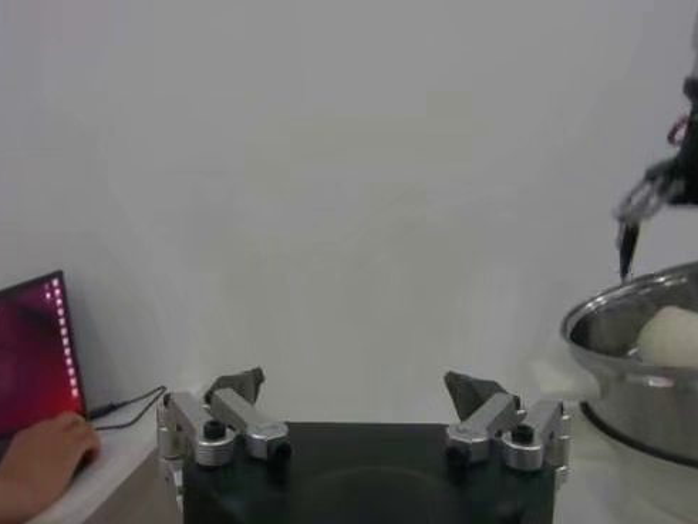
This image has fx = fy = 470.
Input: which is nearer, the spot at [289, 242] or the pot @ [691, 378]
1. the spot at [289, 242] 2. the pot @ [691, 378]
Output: 2
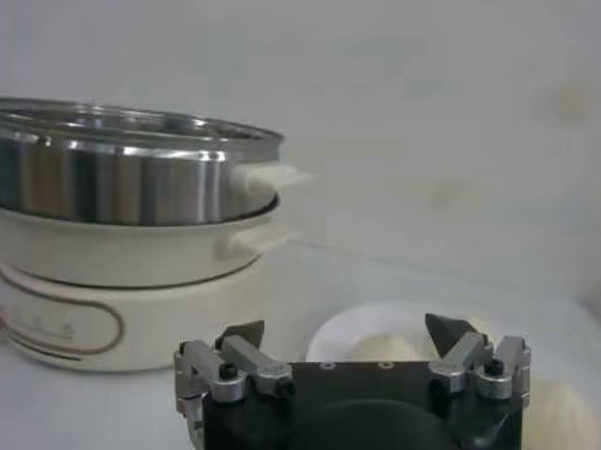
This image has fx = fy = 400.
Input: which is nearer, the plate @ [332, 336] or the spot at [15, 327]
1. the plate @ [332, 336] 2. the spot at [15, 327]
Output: 2
